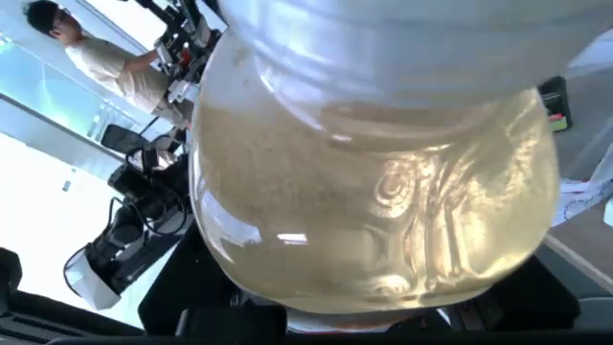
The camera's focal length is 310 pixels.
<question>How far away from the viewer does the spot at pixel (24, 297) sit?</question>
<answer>352mm.</answer>
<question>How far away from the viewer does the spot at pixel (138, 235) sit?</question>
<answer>771mm.</answer>
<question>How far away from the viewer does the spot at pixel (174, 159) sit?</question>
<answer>779mm.</answer>
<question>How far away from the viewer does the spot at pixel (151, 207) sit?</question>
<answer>754mm.</answer>
